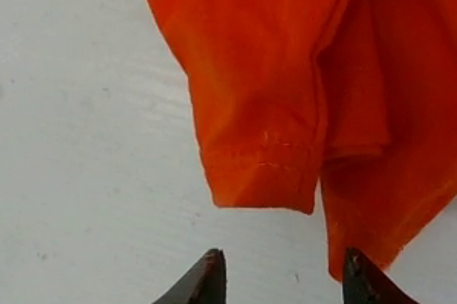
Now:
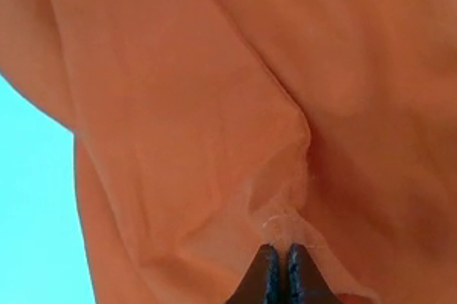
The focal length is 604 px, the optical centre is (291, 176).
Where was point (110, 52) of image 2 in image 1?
out of view
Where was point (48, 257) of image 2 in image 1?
out of view
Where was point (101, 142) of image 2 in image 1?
out of view
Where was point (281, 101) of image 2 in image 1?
out of view
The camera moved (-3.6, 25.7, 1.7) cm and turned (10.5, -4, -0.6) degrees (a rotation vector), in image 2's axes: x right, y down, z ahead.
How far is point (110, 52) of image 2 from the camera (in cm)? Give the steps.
Match in image 1: out of view, so can't triangulate
Depth ≈ 21.3 cm
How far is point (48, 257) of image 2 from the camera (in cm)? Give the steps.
Match in image 1: out of view, so can't triangulate
Depth ≈ 29.6 cm
